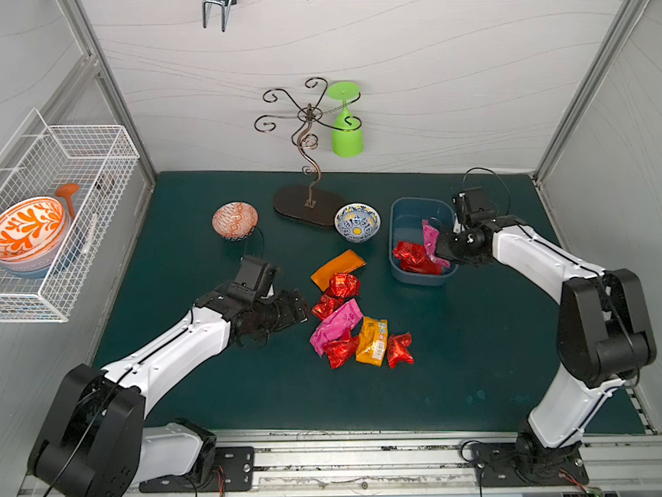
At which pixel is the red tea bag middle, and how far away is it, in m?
(326, 303), 0.941 m
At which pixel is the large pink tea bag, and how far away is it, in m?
(346, 317), 0.907 m
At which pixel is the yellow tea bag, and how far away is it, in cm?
(372, 340), 87.9 cm
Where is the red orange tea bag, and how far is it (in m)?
(343, 284), 0.968 m
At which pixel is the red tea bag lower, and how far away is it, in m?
(341, 350), 0.867 m
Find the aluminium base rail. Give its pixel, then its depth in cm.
(378, 463), 76.7 cm
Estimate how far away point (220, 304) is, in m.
0.63
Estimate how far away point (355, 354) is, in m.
0.88
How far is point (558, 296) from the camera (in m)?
0.55
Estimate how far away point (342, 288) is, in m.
0.96
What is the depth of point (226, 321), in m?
0.60
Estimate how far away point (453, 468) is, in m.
0.77
